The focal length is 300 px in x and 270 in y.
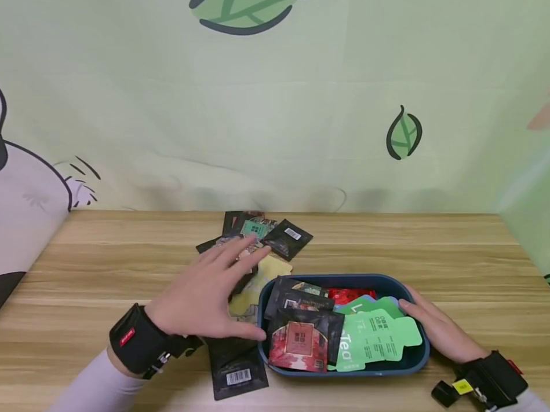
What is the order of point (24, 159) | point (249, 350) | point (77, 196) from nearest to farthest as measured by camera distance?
point (249, 350) → point (24, 159) → point (77, 196)

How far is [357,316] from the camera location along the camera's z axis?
1.486 ft

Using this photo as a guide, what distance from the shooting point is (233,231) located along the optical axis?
0.650m

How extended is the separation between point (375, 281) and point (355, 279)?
3.3 cm

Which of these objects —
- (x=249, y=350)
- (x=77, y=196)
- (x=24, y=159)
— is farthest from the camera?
(x=77, y=196)

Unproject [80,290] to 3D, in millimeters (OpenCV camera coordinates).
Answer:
(-361, 175, 563)

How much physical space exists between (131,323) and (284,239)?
35.1 cm

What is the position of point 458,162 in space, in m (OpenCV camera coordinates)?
(0.350, -0.092, 0.569)

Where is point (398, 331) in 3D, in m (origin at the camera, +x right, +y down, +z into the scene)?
(0.179, 0.203, 0.433)

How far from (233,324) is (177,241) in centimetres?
31.4

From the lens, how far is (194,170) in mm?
599

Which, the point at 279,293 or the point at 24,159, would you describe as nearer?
the point at 279,293

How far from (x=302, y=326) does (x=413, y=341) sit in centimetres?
15.7

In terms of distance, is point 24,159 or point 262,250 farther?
point 24,159

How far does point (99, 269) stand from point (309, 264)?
1.363ft

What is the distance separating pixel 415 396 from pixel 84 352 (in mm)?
506

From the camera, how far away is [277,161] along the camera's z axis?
0.571 metres

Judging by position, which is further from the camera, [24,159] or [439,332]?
[24,159]

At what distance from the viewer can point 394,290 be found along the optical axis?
49.4 centimetres

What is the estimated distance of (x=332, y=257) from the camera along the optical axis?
0.606 m

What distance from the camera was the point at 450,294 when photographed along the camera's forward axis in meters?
0.543

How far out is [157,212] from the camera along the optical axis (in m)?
0.710

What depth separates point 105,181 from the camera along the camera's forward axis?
0.635 m
